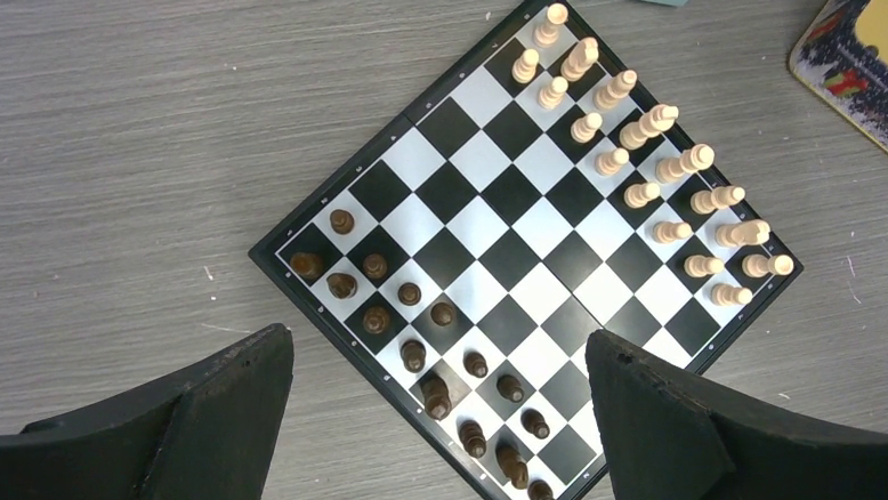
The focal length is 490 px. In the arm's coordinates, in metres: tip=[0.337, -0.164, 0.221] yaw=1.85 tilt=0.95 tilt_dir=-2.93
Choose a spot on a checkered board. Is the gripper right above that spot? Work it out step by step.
Checkered board: at (491, 216)
Spot straight below the gripper: (416, 322)
Offset right in the picture ~ 0.051 m
Offset up in the picture ~ 0.073 m
Picture right, in the arm's axes = (cos(yaw), sin(yaw)) = (cos(1.85), sin(1.85)) = (-0.276, 0.961)
Picture up, in the arm's axes = (-sin(yaw), cos(yaw)) = (-0.961, -0.276)
Move = offset right * picture right + offset up * picture up = 0.051 * (-0.276, 0.961) + 0.073 * (-0.961, -0.276) = (-0.084, 0.029) m
New position = tip + move = (0.337, -0.164) + (-0.084, 0.029) = (0.253, -0.135) m
Length of the move = sqrt((-0.084)**2 + 0.029**2) = 0.089 m
Lined up (within 0.02 m)? 0.089 >= 0.02, so no
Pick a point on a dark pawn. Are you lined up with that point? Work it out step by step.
Dark pawn: at (471, 433)
Spot straight below the gripper: (416, 322)
Offset right in the picture ~ 0.035 m
Offset up in the picture ~ -0.070 m
Picture right, in the arm's axes = (cos(yaw), sin(yaw)) = (cos(1.85), sin(1.85)) = (-0.276, 0.961)
Picture up, in the arm's axes = (-sin(yaw), cos(yaw)) = (-0.961, -0.276)
Move = offset right * picture right + offset up * picture up = 0.035 * (-0.276, 0.961) + (-0.070) * (-0.961, -0.276) = (0.058, 0.053) m
New position = tip + move = (0.337, -0.164) + (0.058, 0.053) = (0.395, -0.111) m
Length of the move = sqrt(0.058**2 + 0.053**2) = 0.079 m
Lined up (within 0.02 m)? 0.079 >= 0.02, so no
